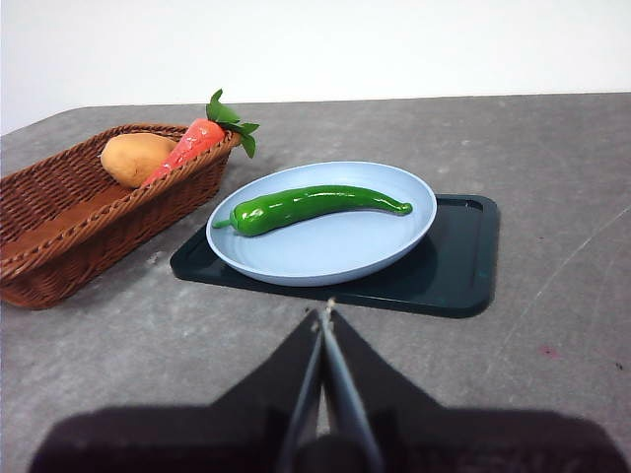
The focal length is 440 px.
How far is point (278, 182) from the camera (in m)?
0.453
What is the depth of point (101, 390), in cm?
28.4
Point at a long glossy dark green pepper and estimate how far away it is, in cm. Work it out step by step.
Pixel: (311, 206)
Edge pixels: (228, 219), (389, 196)
Size in pixels = √((389 − 228)² + (219 − 196)²) = 163 px
Actual size ≈ 14.7 cm
Depth = focal length × actual size ÷ size in pixels = 440 × 14.7 ÷ 163 = 39.7 cm
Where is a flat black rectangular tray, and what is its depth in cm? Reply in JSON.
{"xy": [463, 267], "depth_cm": 33.9}
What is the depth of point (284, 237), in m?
0.399
